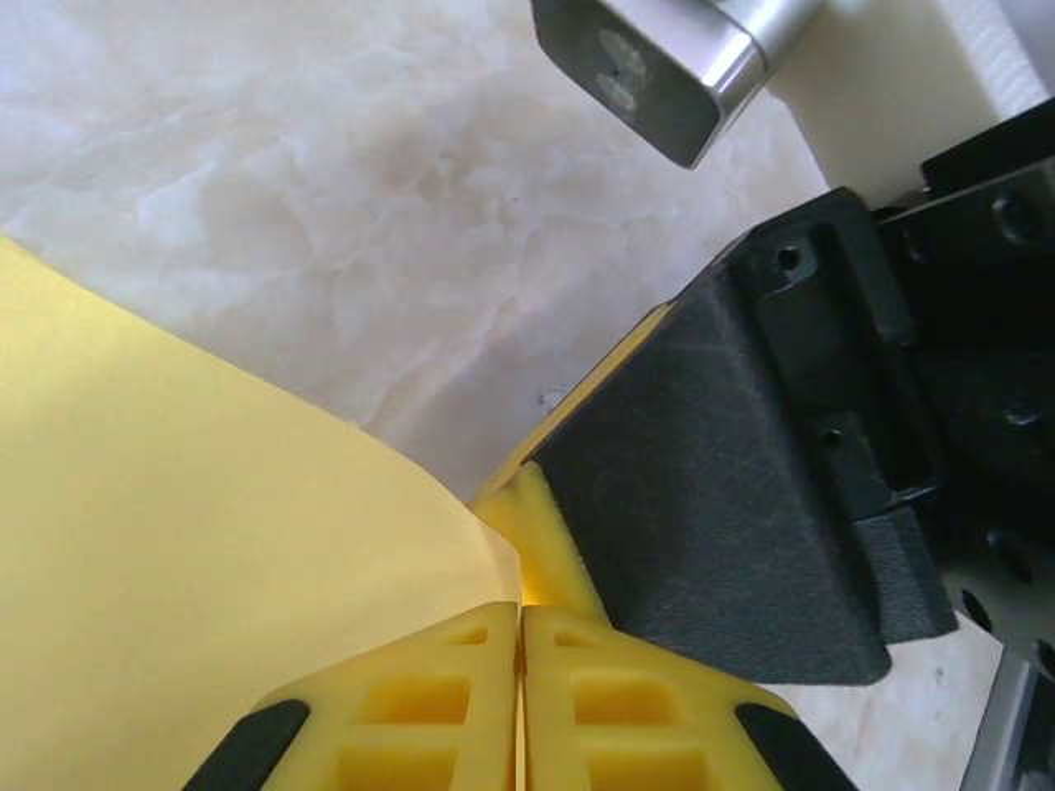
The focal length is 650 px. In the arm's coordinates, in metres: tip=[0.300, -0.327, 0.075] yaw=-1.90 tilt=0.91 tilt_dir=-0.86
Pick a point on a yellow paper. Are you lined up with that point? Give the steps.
Yellow paper: pixel (210, 542)
Where the gripper would land if lowered straight down: (378, 624)
Offset right in the image ≈ -0.036 m
Offset up in the image ≈ 0.015 m
Image right, in the arm's axes = (cos(yaw), sin(yaw)) = (cos(-1.90), sin(-1.90)) = (-0.323, -0.946)
Image up, in the arm's axes = (-sin(yaw), cos(yaw)) = (0.946, -0.323)
Move = offset right × image right + offset up × image up = -0.036 × (-0.323, -0.946) + 0.015 × (0.946, -0.323) = (0.026, 0.029) m
New position = tip + move = (0.300, -0.327) + (0.026, 0.029) = (0.326, -0.298) m
Distance to move = √(0.026² + 0.029²) = 0.039 m
Lined up (within 0.02 m)? 0.039 ≥ 0.02, so no
